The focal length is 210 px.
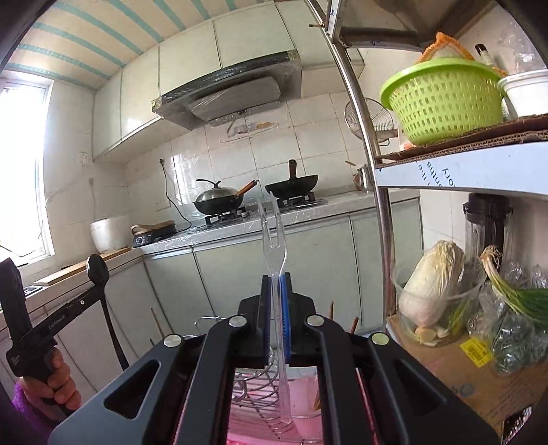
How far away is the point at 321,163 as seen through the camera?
4.610 feet

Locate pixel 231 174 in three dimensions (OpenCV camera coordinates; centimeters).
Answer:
(-32.1, -37.9, 148.9)

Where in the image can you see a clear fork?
[272, 240]

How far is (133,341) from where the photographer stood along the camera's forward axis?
0.80m

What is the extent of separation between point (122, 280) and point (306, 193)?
1.12 m

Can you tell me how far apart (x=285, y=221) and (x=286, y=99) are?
981 mm

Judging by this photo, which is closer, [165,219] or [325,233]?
[325,233]

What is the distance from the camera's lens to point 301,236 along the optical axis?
945 mm

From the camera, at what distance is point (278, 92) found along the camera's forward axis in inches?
47.02

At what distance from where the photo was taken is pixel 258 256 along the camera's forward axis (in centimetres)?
98.5

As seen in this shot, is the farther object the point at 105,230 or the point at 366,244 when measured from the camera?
the point at 105,230

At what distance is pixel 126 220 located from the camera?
46.39 inches

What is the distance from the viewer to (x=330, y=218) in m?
0.92

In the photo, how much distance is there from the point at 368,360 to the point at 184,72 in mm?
1527

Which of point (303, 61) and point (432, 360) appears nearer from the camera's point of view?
point (432, 360)

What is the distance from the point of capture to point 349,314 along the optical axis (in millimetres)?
994

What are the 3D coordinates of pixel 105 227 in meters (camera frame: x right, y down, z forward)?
(-1.104, 0.010, 1.041)

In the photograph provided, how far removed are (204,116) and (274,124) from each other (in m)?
0.51
